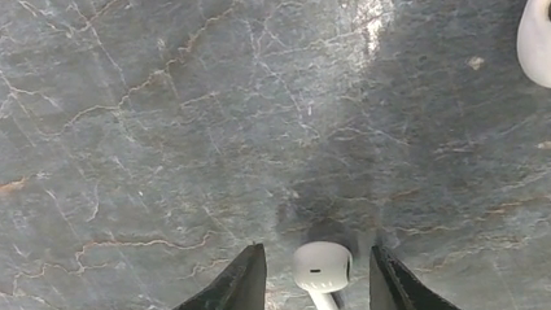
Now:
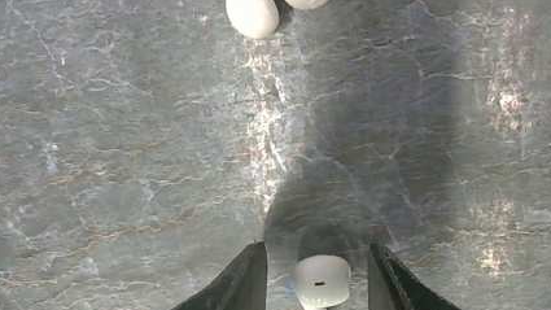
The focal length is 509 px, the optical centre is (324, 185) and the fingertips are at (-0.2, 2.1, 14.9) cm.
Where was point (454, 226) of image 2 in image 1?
out of view
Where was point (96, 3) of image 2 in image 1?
[350, 50]
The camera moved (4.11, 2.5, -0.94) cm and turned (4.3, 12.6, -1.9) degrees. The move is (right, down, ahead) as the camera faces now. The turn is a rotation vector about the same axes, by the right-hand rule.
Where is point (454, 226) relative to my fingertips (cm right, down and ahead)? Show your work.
In image 1: out of view, so can't triangulate
Estimated depth: about 14.5 cm
Right of the camera = (x - centre x) * depth / focal length = (454 - 324) * 14.5 / 509 = 3.7 cm
Down from the camera = (y - centre y) * depth / focal length = (226 - 185) * 14.5 / 509 = 1.2 cm
Offset = (right, down, depth) - fingertips = (3.7, 1.2, 14.5) - (-0.2, 2.1, 14.9) = (3.9, -0.9, -0.4) cm
Between the fingers? maybe
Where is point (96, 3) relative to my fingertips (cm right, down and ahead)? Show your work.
In image 1: (350, 50)
Lens distortion: small
Without the rotation = (350, 50) rotated by (-4.3, -12.6, 1.9) degrees = (242, 88)
Shift in x = 242 - 96 = 146 px
Pixels from centre = 242 - 324 = -82 px
Depth = (focal length * move right - pixels from centre * move ahead) / shift = (509 * 4.11 - (-82) * (-0.94)) / 146 = (2091.99 - 77.08) / 146 = 2014.91 / 146 = 13.8 cm
Right of the camera = (x - centre x) * depth / focal length = (96 - 324) * 13.8 / 509 = -6.2 cm
Down from the camera = (y - centre y) * depth / focal length = (3 - 185) * 13.8 / 509 = -4.9 cm
Offset = (right, down, depth) - fingertips = (-6.2, -4.9, 13.8) - (-0.2, 2.1, 14.9) = (-6.0, -7.0, -1.1) cm
Between the fingers? no
